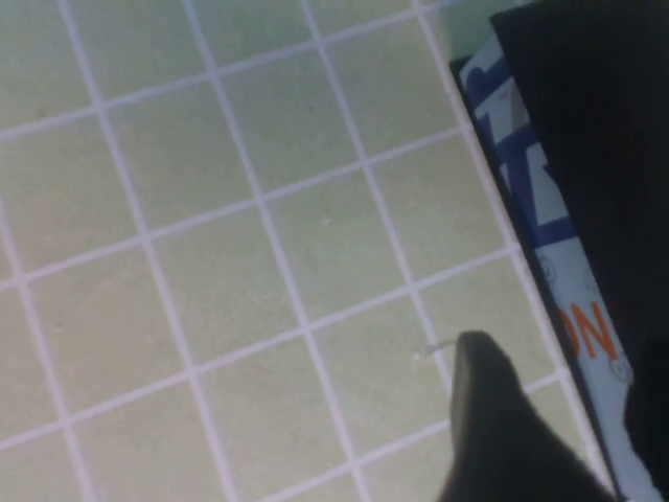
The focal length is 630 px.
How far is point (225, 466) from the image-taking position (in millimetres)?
196

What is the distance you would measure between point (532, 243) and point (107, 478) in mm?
155

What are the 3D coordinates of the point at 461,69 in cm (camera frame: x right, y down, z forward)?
(4.6, -7.0, 22.8)

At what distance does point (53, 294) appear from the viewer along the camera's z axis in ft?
0.645

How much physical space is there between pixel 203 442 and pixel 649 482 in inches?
5.49

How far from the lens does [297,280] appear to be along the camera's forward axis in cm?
20.8

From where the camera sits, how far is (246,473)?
197 mm

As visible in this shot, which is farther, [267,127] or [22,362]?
[267,127]

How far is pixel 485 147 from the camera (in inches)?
8.83

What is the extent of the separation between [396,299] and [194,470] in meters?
0.083

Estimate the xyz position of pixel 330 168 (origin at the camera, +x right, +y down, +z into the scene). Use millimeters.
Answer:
(0, -32, 215)

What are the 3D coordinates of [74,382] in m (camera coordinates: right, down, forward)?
(-0.078, 0.036, 0.193)

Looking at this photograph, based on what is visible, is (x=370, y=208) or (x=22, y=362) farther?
(x=370, y=208)

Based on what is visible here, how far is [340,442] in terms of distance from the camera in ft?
0.665

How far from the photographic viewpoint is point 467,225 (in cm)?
21.9

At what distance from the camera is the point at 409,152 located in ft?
0.720

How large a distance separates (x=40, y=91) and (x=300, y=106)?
3.31 inches

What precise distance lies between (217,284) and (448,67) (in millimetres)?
112

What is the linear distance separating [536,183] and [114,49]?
14.5 centimetres

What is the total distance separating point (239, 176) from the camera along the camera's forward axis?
211mm
